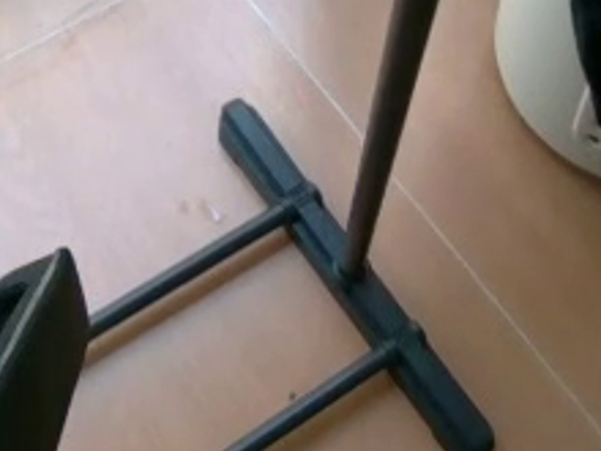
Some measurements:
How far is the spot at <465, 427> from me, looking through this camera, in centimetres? About 76.3 centimetres
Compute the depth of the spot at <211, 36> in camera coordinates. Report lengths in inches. About 38.5 inches
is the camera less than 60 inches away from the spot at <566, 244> Yes
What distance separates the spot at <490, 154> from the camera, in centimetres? About 91.2 centimetres
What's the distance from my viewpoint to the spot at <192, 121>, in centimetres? About 92.9 centimetres
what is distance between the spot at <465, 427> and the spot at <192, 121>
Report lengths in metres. About 0.412 metres
